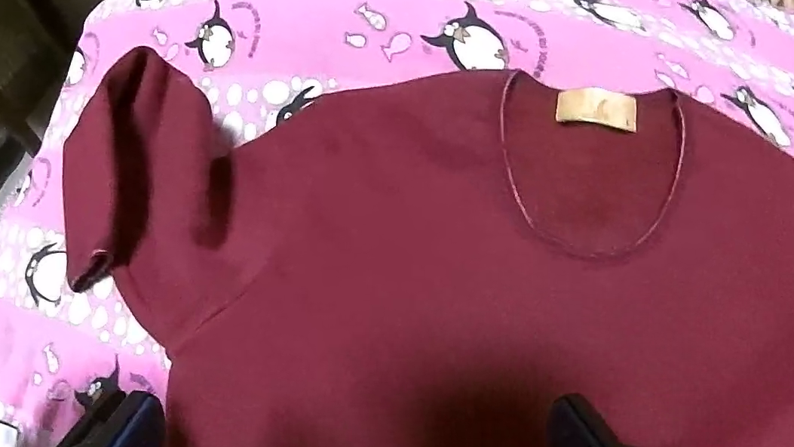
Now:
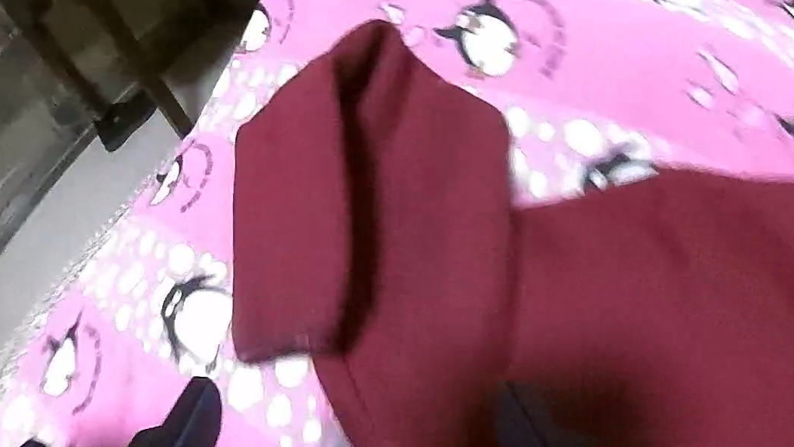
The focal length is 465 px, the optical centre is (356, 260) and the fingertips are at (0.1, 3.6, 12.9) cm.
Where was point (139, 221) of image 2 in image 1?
[7, 222]
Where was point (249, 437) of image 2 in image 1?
[81, 339]
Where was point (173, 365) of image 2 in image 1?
[36, 310]
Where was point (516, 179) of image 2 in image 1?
[235, 132]
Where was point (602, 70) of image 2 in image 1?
[285, 43]
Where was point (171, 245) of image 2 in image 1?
[28, 230]
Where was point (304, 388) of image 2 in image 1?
[112, 298]
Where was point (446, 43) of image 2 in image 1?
[191, 51]
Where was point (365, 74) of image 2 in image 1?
[135, 86]
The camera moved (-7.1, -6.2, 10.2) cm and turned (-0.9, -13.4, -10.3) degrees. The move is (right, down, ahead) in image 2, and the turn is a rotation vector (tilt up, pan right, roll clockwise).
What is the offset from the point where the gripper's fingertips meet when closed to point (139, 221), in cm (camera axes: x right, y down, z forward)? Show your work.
In image 1: (7, 222)
Lens distortion: too large to triangulate
Depth by eye ≈ 29.2 cm
Right of the camera ≈ -14.8 cm
Down from the camera ≈ -2.6 cm
From the fingertips = (right, down, depth) − fingertips = (-14.8, -2.6, 29.2) − (0.1, 3.6, 12.9) = (-14.9, -6.2, 16.3) cm
Is that point where the fingertips would close? no
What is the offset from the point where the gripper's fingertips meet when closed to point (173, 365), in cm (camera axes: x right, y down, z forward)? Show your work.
In image 1: (36, 310)
Lens distortion: too large to triangulate
Depth by eye ≈ 23.1 cm
Right of the camera ≈ -9.8 cm
Down from the camera ≈ 5.6 cm
From the fingertips = (right, down, depth) − fingertips = (-9.8, 5.6, 23.1) − (0.1, 3.6, 12.9) = (-9.9, 2.0, 10.2) cm
Is that point where the fingertips would close? no
